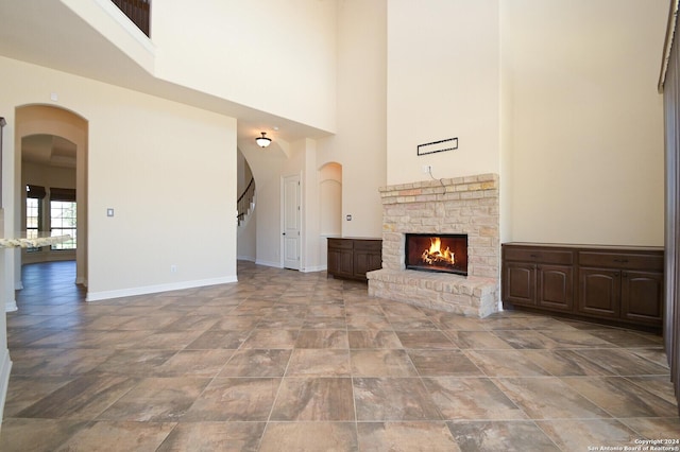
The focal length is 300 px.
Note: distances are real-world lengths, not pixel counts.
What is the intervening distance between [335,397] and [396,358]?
0.78 metres

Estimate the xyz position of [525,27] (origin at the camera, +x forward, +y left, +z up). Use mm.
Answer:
(4359, -2738, 2942)

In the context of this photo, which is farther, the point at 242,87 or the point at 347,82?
the point at 347,82

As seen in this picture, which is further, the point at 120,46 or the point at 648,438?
the point at 120,46

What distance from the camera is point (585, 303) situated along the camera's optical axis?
3432 millimetres

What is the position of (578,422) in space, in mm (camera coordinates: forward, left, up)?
(1671, -1350, -1116)

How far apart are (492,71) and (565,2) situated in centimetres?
143

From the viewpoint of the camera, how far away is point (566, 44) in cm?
406

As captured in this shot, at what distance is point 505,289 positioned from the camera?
3.99 meters

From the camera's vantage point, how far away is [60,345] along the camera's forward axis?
2766 mm

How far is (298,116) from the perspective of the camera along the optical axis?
20.2 feet

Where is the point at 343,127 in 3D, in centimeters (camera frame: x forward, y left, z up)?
(679, -9, 226)

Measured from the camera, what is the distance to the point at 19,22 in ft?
10.5

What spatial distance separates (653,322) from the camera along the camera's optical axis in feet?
9.98

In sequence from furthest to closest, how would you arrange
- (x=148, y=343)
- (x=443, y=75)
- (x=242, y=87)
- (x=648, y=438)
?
(x=242, y=87)
(x=443, y=75)
(x=148, y=343)
(x=648, y=438)

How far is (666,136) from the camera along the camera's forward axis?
250 cm

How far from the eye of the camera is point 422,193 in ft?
15.2

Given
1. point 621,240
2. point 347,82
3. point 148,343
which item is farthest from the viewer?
point 347,82

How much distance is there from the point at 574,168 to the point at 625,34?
1.67 m

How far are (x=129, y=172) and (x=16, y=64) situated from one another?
178cm

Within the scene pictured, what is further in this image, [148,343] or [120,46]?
[120,46]

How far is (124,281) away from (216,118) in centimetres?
331

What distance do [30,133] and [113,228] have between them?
2.27 metres
